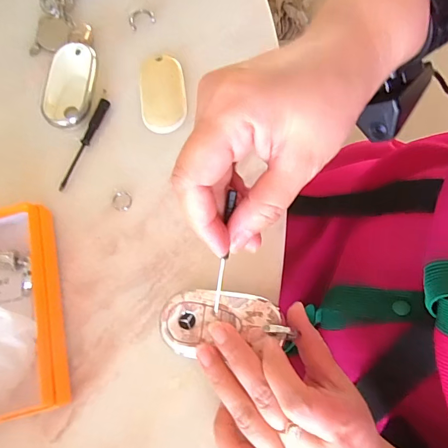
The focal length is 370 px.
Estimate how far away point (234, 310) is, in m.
0.240
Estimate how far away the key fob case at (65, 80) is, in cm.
32.9
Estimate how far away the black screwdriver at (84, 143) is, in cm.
31.4
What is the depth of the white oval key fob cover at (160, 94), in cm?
32.6
